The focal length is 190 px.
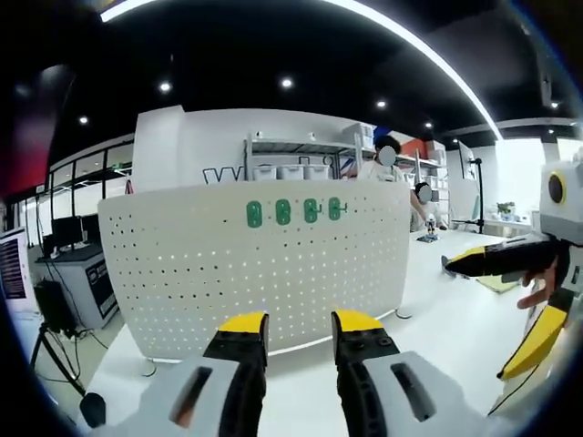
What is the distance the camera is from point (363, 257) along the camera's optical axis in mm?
410

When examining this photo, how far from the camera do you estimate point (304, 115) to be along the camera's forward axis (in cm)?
284.3

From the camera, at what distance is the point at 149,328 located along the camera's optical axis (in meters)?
0.266

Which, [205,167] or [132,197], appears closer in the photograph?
[132,197]

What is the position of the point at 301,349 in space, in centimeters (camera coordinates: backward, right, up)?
(-37.9, 1.3, -29.3)

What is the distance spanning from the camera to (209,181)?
2.446m

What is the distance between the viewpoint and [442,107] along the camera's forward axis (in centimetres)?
246.4

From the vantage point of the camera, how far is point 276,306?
35.3 centimetres

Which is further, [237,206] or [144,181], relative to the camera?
[144,181]

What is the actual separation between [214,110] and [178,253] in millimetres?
2880

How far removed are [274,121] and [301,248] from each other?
9.375 feet

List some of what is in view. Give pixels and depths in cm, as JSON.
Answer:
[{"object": "smooth white counter", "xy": [437, 328], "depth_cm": 34.9}]

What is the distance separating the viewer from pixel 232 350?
2.40 inches

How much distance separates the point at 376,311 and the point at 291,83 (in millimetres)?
2897

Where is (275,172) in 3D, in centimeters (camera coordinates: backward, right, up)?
(-223.0, -25.0, 59.9)

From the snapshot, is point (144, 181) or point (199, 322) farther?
point (144, 181)

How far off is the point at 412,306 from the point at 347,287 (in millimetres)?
288

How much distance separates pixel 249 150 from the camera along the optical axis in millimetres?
2004
